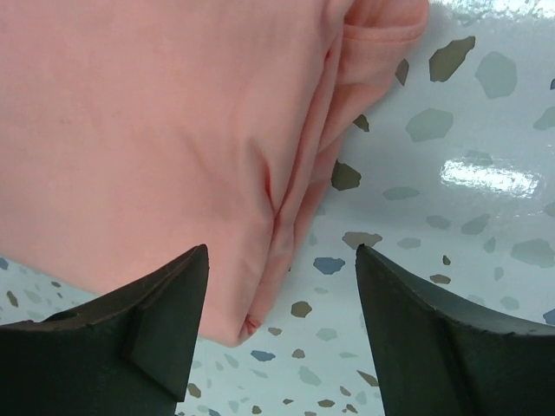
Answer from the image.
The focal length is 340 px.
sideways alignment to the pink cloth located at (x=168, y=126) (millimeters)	left: 56
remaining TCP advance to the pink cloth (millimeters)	60
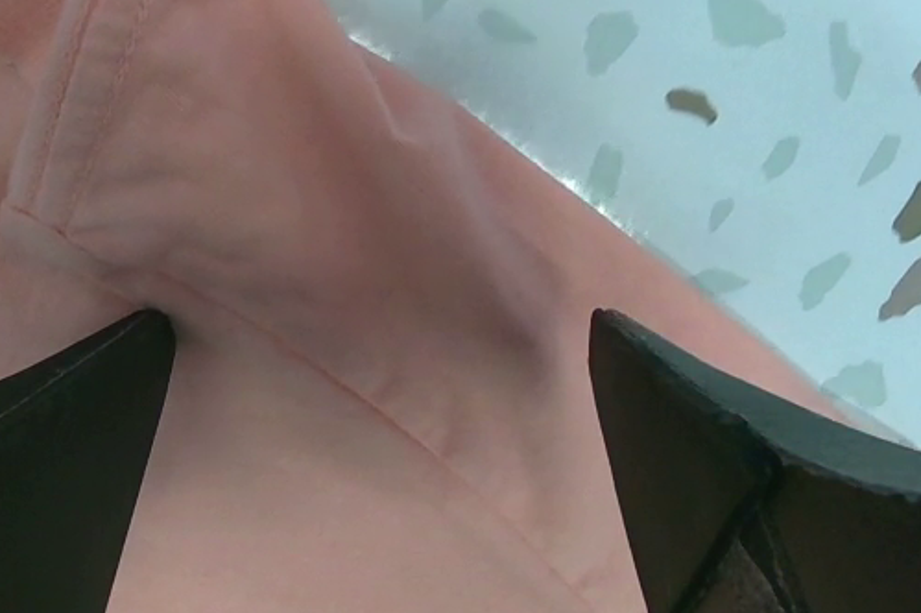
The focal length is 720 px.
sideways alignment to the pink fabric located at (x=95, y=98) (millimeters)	left: 49
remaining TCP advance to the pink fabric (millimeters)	19
